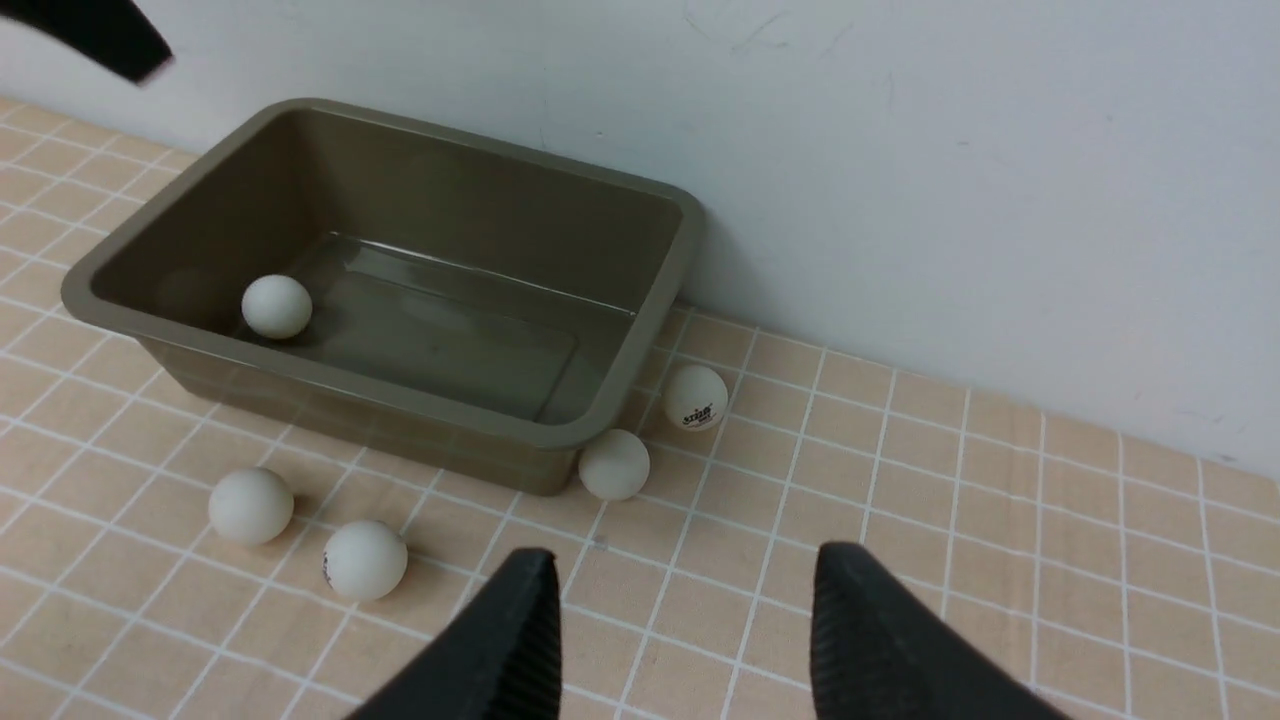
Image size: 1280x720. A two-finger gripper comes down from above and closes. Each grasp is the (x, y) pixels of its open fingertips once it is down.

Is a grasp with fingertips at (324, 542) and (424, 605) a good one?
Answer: Yes

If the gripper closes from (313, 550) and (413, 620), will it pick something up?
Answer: Yes

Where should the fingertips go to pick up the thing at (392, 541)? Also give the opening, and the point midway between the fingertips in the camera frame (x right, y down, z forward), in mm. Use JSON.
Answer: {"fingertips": [[315, 559], [426, 594]], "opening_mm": 62, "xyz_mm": [-146, 102, 460]}

